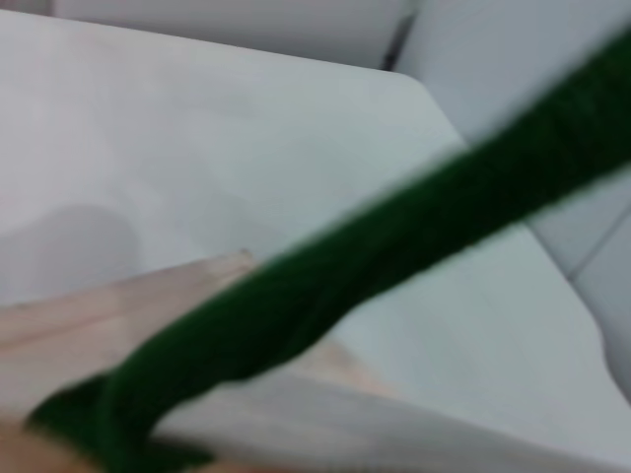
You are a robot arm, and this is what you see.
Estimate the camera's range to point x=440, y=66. roughly 63.0 cm
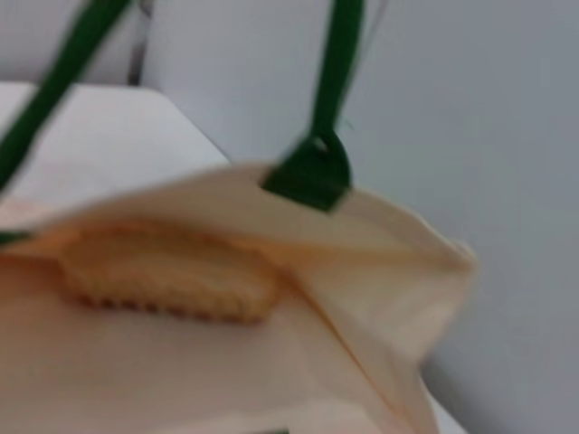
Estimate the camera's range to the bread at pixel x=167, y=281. roughly 34.2 cm
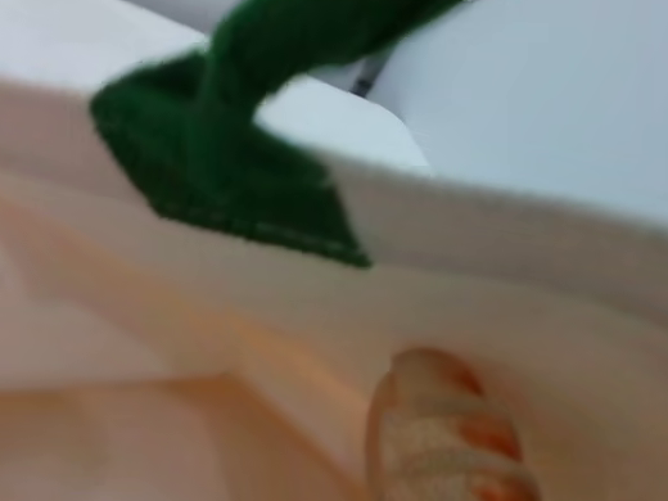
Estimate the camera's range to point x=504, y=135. roughly 56.2 cm
